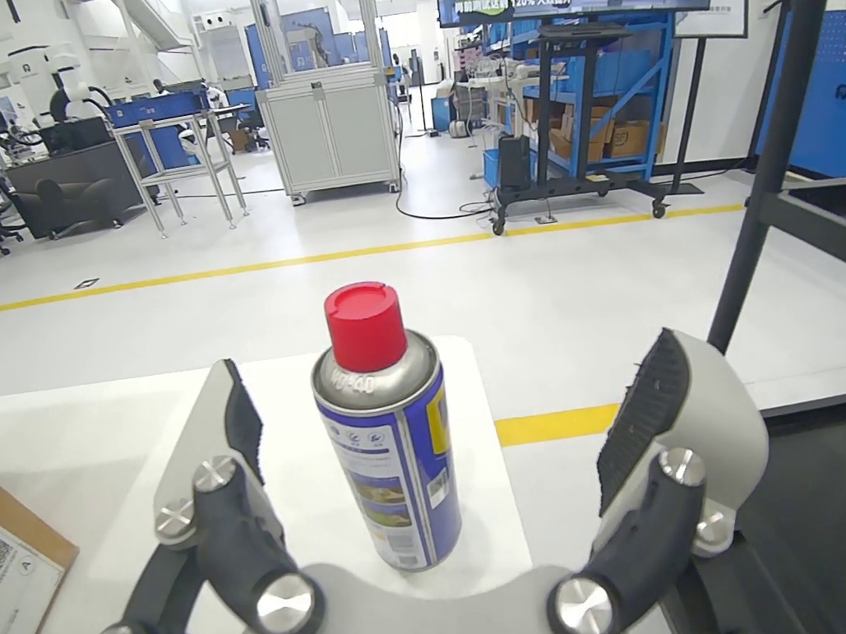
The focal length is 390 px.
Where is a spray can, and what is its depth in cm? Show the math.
Location: (386, 445)
Opposite edges: (327, 434), (448, 420)
Size in the image = √((448 - 327)² + (434 - 420)²) = 122 px
Actual size ≈ 5.7 cm
Distance = focal length · actual size / size in the image = 390 · 5.7 / 122 = 18.2 cm
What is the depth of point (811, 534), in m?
0.419
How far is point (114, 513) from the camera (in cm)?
31.3
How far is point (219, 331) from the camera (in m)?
1.806
